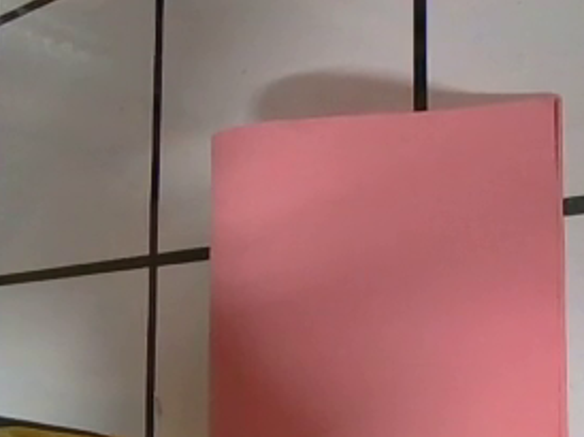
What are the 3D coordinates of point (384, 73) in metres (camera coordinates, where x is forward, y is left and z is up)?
(0.214, -0.024, 0.036)

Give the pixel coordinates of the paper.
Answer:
(391, 363)

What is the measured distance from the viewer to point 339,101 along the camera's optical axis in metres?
0.223

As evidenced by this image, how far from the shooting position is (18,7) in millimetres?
342

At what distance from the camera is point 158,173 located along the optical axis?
0.888 ft

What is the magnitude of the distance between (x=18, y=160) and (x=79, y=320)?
0.073 meters

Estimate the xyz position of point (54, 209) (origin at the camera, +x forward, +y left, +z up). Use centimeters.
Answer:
(30.8, 8.0, 0.2)

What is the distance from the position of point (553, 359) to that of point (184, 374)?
0.118 m

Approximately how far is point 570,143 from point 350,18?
2.94 inches

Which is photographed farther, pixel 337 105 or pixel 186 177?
pixel 186 177

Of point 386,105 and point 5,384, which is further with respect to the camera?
point 5,384

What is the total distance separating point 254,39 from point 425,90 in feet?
0.211

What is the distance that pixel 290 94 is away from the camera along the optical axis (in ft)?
0.773

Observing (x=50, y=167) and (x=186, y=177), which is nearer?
(x=186, y=177)

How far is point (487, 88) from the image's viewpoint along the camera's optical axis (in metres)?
0.192

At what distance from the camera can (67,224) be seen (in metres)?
0.301

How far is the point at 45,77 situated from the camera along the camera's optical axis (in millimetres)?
321

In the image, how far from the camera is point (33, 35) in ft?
1.088
